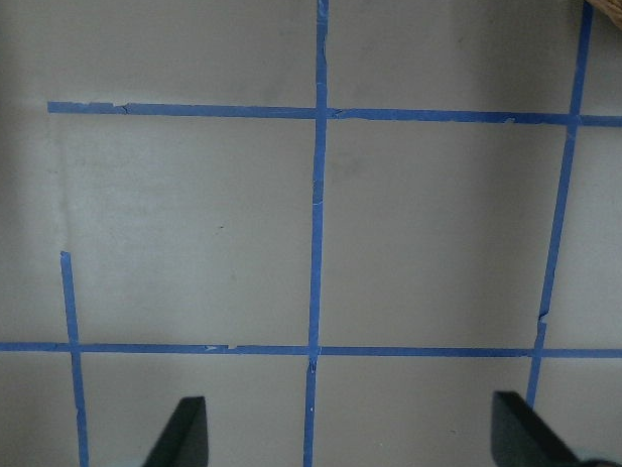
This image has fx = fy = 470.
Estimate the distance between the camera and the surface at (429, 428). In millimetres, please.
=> 507
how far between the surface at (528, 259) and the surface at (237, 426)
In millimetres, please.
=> 351
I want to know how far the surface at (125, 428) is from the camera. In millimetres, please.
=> 503
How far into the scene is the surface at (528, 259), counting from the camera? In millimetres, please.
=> 463
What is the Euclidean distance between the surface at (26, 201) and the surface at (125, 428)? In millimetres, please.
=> 257
